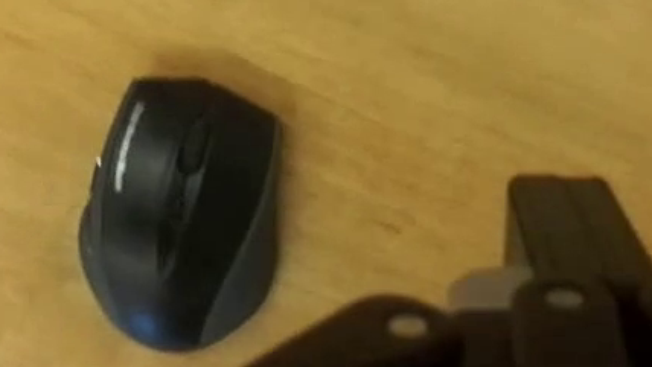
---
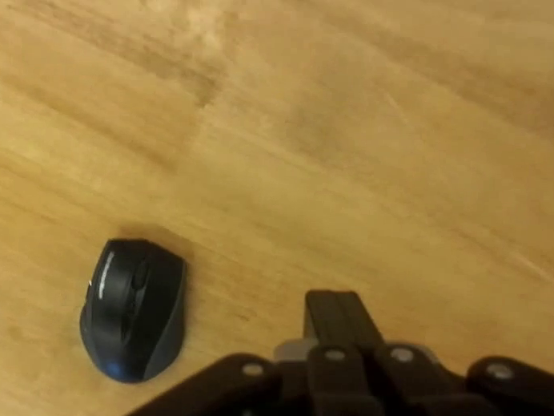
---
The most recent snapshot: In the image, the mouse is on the left.
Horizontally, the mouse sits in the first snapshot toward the left.
